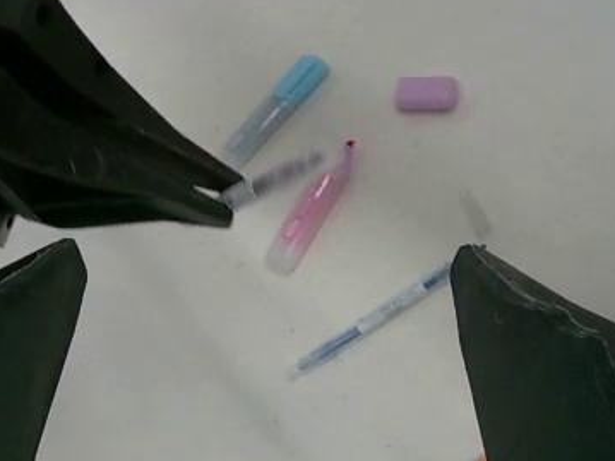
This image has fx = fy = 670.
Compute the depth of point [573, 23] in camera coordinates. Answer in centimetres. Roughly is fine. Roughly 45 cm
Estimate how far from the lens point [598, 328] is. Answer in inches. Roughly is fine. Roughly 4 in
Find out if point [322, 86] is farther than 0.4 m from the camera Yes
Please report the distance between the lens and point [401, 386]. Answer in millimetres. Roughly 405 mm
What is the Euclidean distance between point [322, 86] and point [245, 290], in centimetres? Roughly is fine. Roughly 17 cm
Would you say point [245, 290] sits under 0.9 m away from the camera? Yes
